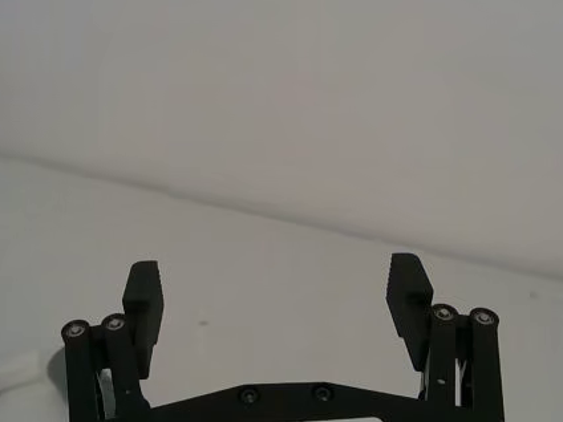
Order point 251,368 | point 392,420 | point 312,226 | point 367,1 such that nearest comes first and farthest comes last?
1. point 392,420
2. point 251,368
3. point 367,1
4. point 312,226

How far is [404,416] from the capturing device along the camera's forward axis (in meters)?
0.112

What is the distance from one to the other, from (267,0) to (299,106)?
0.285 ft

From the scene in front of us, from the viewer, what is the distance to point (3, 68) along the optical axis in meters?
0.491

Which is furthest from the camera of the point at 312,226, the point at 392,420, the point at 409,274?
the point at 312,226

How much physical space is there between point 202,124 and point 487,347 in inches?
14.50

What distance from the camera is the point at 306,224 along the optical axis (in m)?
0.491

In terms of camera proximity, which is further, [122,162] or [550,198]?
[122,162]

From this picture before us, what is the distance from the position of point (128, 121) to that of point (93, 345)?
380mm

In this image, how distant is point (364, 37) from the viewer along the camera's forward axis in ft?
1.298

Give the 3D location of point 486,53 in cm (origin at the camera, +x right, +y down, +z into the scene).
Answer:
(14.7, -11.3, 38.1)

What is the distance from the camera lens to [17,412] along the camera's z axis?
0.282 m

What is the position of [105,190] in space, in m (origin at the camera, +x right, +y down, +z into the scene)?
(-0.165, -0.019, 0.483)

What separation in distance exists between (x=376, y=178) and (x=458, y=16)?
0.466 ft

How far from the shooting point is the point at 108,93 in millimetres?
478

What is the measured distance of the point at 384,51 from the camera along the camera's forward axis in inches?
15.62

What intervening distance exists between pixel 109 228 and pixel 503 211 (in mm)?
329

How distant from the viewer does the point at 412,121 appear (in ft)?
1.377

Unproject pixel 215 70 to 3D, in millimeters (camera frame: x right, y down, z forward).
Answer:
(-56, -118, 439)

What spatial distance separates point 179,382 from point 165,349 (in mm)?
28

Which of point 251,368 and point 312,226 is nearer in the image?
point 251,368

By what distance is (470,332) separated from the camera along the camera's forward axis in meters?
0.147

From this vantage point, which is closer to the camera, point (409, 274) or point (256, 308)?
point (409, 274)
